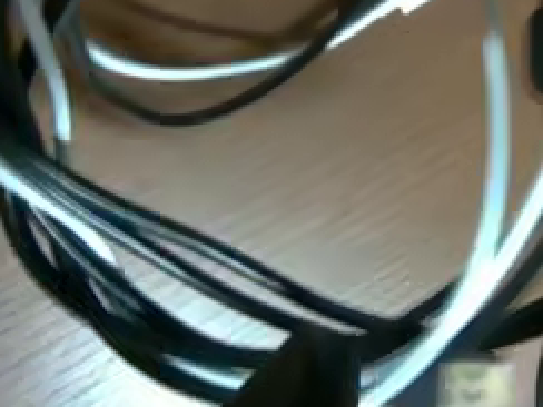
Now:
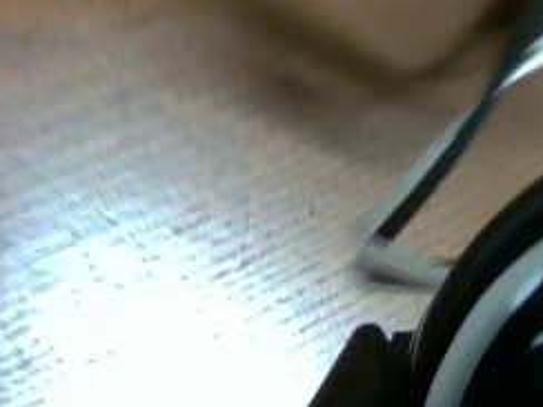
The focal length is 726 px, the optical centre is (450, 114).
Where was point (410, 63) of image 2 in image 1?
[271, 37]
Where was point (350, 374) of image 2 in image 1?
on the gripper
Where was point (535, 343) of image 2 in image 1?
on the gripper
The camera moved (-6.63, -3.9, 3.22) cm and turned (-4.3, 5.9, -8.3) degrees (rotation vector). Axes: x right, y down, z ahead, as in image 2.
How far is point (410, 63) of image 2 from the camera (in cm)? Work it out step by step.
In image 1: (271, 37)
Lens distortion: small
With the camera's turn undone = (271, 37) rotated by (4.3, -5.9, 8.3) degrees = (205, -54)
Disparity in x = 205 − 410 = -205 px
Pixels from centre = 205 − 450 = -245 px
Depth = (focal length × move right − pixels from centre × move ahead) / disparity = (726 × (-6.63) − (-245) × 3.22) / (-205) = (-4813.38 − (-788.9)) / (-205) = -4024.48 / (-205) = 19.6 cm
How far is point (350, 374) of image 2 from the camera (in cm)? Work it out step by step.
In image 1: it moves with the camera, so can't triangulate
Depth by eye ≈ 7.8 cm
